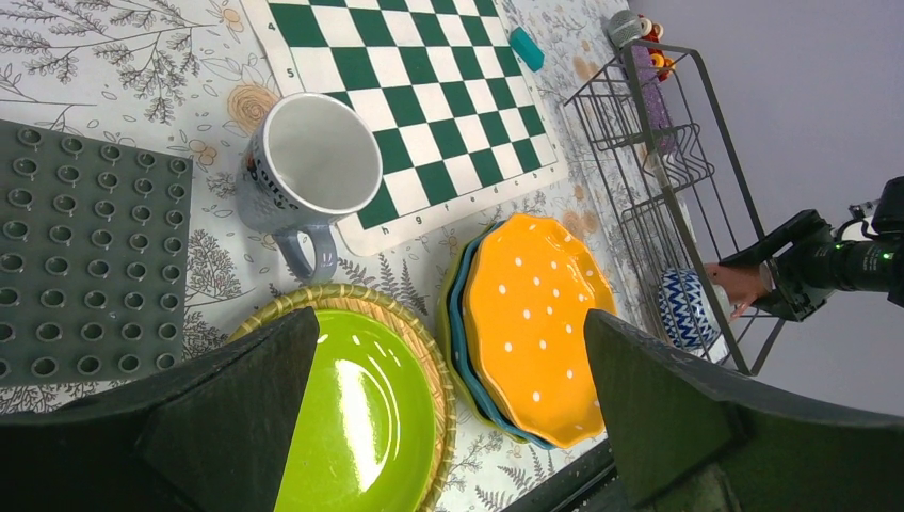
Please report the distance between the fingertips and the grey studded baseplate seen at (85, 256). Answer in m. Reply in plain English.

Right now, the grey studded baseplate seen at (85, 256) is 0.201 m from the gripper tips.

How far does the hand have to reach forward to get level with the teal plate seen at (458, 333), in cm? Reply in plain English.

In the gripper's forward direction, the gap from the tips to the teal plate seen at (458, 333) measures 9.7 cm.

